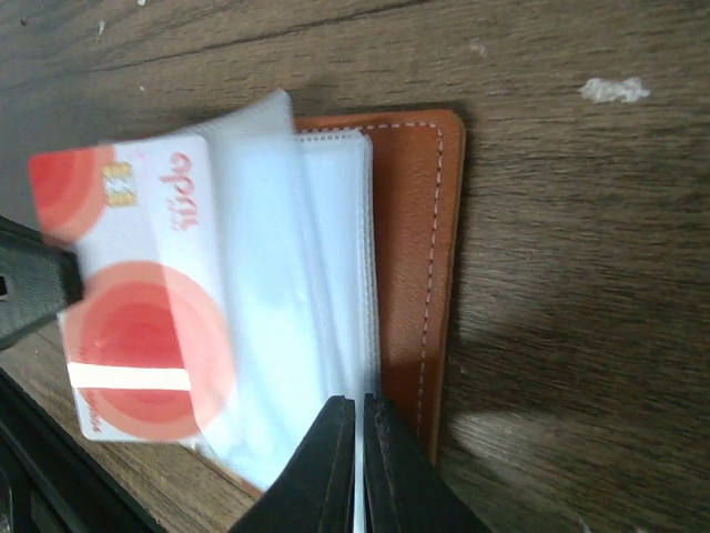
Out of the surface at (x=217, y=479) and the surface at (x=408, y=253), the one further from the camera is the surface at (x=217, y=479).
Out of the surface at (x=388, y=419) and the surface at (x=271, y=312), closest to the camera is the surface at (x=388, y=419).
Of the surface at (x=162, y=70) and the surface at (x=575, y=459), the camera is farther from the surface at (x=162, y=70).
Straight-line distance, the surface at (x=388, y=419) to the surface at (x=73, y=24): 22 cm.
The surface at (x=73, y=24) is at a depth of 19 cm.
